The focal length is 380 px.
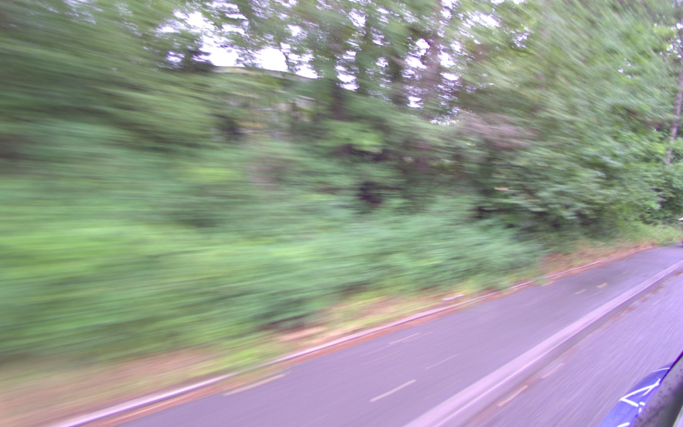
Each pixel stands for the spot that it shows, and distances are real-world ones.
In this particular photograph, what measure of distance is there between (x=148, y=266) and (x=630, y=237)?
16.0 m

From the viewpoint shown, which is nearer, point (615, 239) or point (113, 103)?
point (113, 103)

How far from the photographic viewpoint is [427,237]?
6448 millimetres

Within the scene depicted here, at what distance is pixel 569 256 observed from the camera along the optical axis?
1000cm

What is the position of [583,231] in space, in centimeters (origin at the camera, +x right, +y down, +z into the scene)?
(736, 53, 1203)

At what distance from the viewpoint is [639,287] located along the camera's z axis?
712cm

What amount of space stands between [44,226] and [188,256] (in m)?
1.13

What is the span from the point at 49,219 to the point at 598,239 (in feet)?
46.6

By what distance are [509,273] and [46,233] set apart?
267 inches

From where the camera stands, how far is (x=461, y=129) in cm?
764

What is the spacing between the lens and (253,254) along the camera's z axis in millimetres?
4145

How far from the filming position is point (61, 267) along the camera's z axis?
9.39 feet

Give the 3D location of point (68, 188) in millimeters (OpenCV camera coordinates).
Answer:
(-3203, -284, 4372)

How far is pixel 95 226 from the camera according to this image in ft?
11.0

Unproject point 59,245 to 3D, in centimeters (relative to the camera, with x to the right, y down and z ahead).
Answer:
(-213, 23, 281)

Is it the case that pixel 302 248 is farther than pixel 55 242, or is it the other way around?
pixel 302 248

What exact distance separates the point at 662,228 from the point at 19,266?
21.9 m

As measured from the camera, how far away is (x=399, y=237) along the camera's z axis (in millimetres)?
5552

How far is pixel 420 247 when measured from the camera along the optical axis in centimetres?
592

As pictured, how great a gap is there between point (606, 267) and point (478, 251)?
5112 millimetres

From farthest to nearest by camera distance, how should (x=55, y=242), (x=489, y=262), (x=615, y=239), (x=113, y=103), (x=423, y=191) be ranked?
(x=615, y=239), (x=423, y=191), (x=489, y=262), (x=113, y=103), (x=55, y=242)

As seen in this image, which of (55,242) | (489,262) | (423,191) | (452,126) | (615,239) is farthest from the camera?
(615,239)
